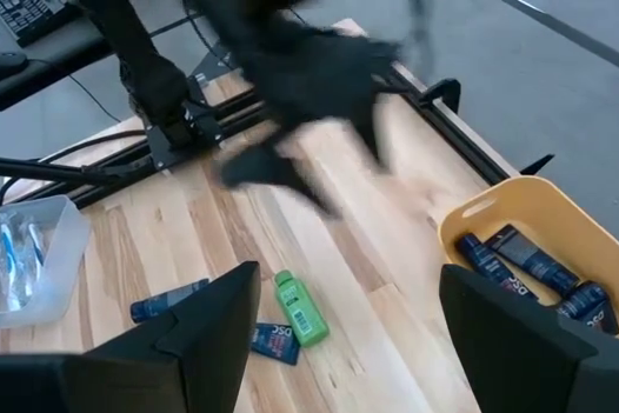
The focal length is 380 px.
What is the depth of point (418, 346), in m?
0.44
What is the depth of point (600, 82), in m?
1.74
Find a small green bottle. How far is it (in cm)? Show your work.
Location: (297, 304)
Opposite edges: (278, 272), (317, 341)
Apparent size = √((317 - 278)² + (341 - 272)²) = 79 px
Physical size ≈ 10.1 cm
Depth = focal length · physical size / apparent size = 380 · 10.1 / 79 = 48.6 cm
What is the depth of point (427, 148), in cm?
58.9
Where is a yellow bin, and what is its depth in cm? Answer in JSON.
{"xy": [524, 201], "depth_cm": 45.7}
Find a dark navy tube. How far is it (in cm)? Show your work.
Location: (275, 345)
Opposite edges: (272, 357), (282, 324)
Apparent size = √((282 - 272)² + (357 - 324)²) = 34 px
Physical size ≈ 3.9 cm
Depth = focal length · physical size / apparent size = 380 · 3.9 / 34 = 43.6 cm
